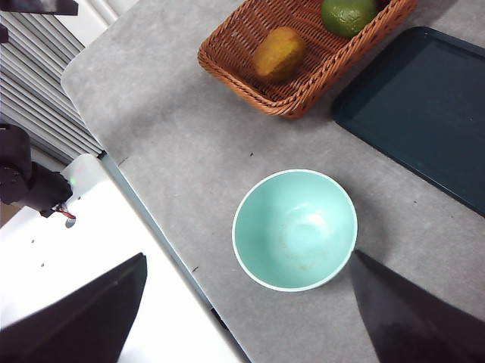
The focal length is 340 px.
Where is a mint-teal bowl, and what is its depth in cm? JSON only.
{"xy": [295, 223], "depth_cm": 37.6}
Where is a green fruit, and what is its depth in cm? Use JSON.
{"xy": [344, 17], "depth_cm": 41.0}
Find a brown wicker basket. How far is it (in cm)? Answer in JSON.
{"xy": [226, 52], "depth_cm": 49.3}
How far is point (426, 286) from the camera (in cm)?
30.8
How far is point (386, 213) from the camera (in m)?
0.349
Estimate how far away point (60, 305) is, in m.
0.086
